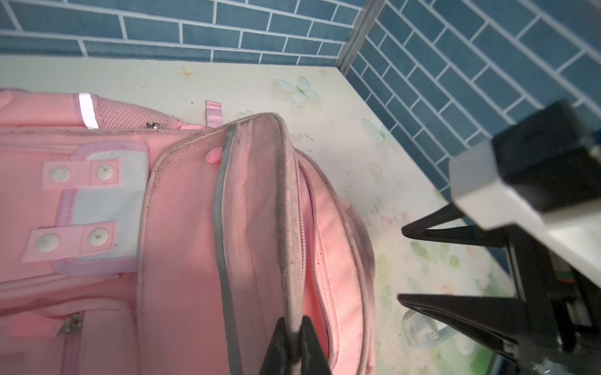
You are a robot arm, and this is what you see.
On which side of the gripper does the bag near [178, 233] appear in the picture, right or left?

Left

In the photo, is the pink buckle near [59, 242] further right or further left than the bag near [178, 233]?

Left

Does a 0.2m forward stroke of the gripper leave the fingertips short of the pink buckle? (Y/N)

N

